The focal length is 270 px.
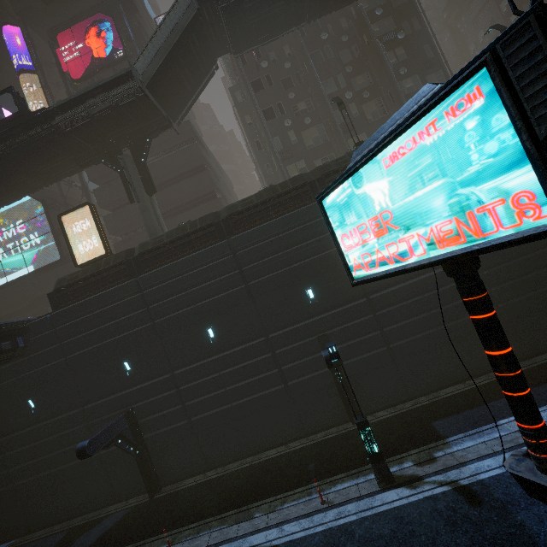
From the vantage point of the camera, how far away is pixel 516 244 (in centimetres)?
231

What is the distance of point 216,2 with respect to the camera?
1652 cm

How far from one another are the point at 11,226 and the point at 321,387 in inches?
1369

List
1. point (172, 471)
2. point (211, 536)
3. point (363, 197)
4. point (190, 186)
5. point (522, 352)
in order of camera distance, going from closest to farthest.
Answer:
point (363, 197)
point (211, 536)
point (522, 352)
point (172, 471)
point (190, 186)

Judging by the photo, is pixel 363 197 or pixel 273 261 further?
pixel 273 261

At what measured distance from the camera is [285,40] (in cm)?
2722

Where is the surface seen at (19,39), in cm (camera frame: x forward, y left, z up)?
(3206, 2981, 2740)

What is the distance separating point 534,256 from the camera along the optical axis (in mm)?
14172

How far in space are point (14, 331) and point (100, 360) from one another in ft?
16.3

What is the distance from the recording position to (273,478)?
12.9m

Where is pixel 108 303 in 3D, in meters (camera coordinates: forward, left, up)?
(16.36, 9.89, -1.81)

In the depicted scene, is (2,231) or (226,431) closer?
(226,431)

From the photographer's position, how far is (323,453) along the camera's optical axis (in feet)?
43.5

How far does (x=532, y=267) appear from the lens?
1417 centimetres

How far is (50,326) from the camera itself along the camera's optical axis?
1664 cm

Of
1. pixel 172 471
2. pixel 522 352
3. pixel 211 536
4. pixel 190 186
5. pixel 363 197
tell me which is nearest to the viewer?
pixel 363 197

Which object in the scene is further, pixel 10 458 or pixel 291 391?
pixel 10 458

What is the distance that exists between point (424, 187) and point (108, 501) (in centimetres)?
2280

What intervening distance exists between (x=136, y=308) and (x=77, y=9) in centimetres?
3623

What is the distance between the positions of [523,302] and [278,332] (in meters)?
12.9

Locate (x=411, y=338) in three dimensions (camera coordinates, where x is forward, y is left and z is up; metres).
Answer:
(14.68, -7.41, -3.51)

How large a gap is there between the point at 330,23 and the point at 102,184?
2839 centimetres

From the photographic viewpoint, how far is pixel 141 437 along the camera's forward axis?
51.5ft
